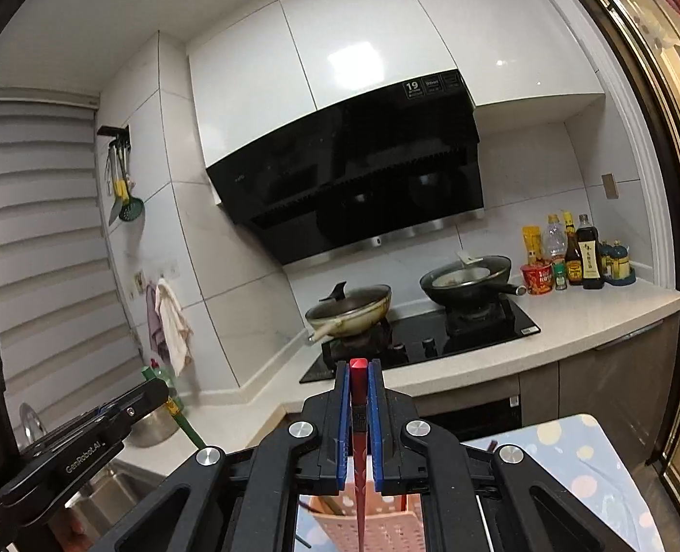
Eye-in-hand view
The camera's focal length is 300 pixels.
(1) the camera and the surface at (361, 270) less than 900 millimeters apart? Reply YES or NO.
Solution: NO
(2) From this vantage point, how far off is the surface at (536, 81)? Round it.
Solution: 63 centimeters
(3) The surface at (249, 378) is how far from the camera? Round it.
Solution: 95 centimeters
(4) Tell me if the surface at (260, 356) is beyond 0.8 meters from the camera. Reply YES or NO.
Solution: YES
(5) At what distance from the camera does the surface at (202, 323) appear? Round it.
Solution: 88 centimeters
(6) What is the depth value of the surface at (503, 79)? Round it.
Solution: 67 centimeters
